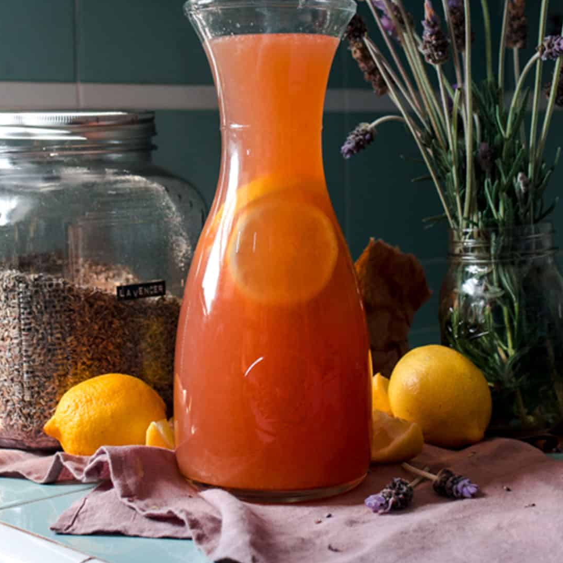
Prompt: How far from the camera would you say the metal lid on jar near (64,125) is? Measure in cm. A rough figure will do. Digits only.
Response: 94

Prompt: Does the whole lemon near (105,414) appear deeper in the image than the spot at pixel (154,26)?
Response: no

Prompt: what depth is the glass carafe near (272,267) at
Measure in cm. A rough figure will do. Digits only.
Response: 81

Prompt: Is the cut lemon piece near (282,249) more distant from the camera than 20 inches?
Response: yes

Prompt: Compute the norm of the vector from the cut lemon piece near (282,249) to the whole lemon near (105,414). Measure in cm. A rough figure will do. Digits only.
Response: 15

